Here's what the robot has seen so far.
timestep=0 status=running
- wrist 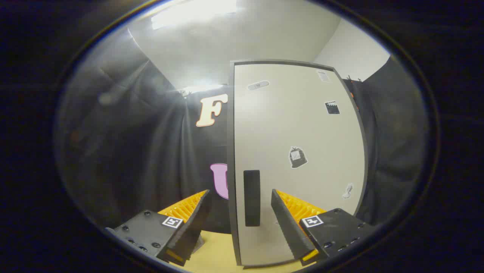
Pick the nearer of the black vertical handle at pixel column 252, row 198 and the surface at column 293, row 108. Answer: black vertical handle at pixel column 252, row 198
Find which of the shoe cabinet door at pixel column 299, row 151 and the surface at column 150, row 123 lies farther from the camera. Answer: surface at column 150, row 123
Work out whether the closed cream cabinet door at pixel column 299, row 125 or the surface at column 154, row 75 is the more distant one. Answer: surface at column 154, row 75
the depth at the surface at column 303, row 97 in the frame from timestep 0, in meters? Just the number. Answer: 0.260
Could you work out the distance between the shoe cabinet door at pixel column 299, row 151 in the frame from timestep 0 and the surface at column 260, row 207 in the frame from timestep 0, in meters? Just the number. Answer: 0.148
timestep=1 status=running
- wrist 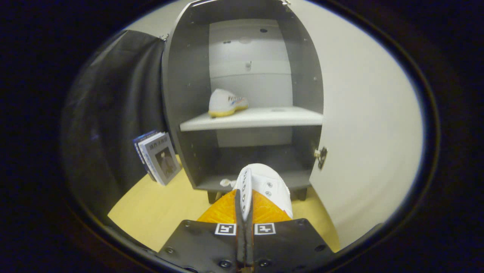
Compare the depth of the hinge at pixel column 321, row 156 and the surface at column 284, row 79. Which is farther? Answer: surface at column 284, row 79
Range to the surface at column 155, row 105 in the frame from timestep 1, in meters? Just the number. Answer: 0.667
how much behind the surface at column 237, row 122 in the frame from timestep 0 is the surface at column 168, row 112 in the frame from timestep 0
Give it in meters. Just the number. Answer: 0.502
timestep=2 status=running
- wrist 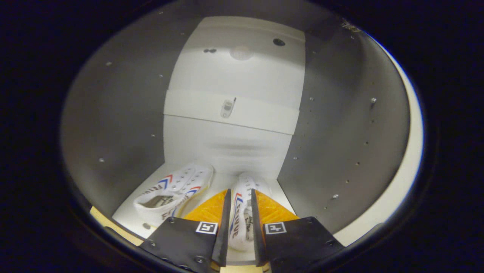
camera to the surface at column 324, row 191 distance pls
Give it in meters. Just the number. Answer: 0.159
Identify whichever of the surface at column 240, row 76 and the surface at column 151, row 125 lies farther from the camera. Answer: surface at column 240, row 76
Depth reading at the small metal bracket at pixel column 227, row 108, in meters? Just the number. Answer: 0.294
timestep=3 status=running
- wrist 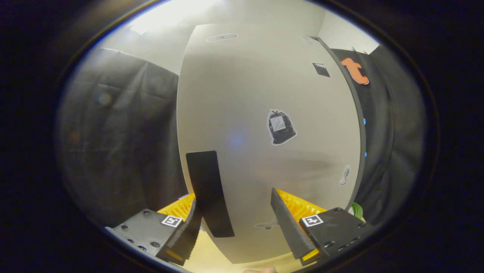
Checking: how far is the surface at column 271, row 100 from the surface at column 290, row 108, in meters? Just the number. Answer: 0.027
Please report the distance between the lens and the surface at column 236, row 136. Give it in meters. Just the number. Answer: 0.141
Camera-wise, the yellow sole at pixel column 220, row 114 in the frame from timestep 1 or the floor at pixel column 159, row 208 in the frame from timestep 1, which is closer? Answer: yellow sole
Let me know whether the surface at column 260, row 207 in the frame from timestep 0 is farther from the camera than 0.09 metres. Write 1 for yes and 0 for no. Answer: 1
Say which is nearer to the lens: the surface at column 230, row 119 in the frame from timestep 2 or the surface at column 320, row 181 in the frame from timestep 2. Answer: surface at column 320, row 181 in the frame from timestep 2
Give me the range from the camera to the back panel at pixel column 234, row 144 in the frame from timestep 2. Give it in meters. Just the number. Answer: 0.326
